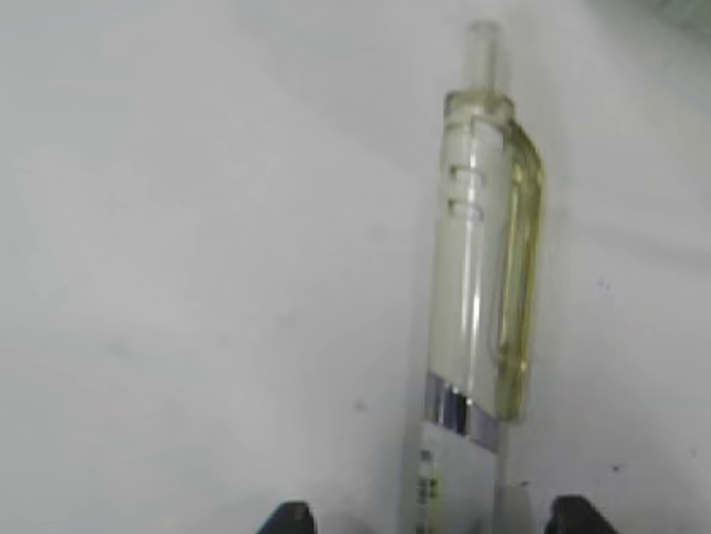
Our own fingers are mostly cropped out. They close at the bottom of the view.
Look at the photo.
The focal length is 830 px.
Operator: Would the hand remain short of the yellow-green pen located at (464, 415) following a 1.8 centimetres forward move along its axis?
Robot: no
